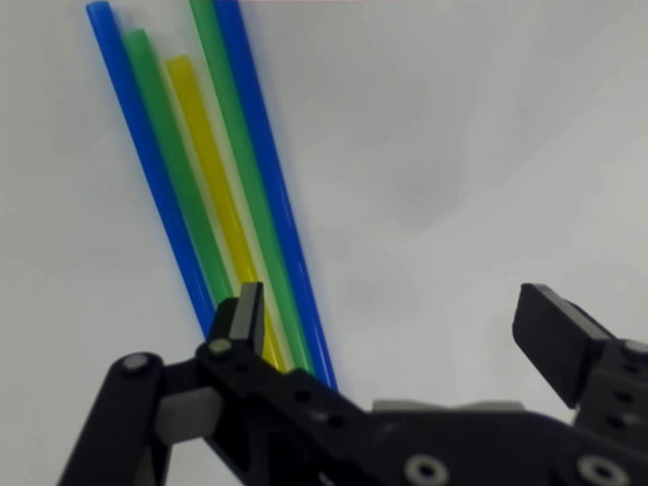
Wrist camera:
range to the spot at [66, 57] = 15.6 centimeters
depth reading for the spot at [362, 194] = 18.2 centimeters
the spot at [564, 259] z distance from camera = 19.9 centimeters
